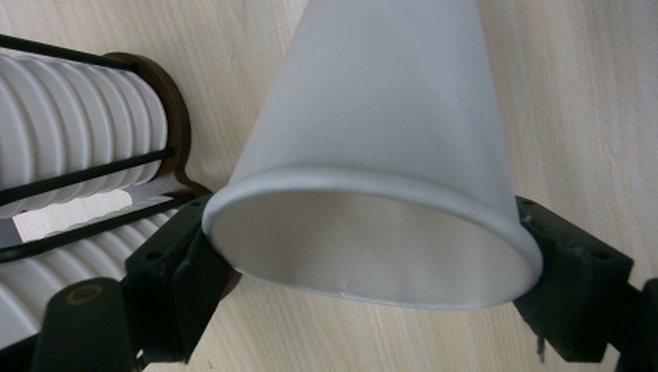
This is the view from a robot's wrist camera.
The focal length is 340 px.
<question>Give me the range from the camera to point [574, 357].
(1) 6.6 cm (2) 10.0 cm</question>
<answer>(1) 6.6 cm</answer>
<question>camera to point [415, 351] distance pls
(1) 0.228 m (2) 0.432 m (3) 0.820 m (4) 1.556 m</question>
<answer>(1) 0.228 m</answer>
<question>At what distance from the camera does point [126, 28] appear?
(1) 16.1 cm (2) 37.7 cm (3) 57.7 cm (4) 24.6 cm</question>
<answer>(4) 24.6 cm</answer>
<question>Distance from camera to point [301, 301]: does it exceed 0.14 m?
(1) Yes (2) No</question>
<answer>(1) Yes</answer>
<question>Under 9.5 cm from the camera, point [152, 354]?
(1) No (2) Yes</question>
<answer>(2) Yes</answer>
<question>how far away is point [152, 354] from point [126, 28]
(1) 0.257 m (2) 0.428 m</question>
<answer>(1) 0.257 m</answer>
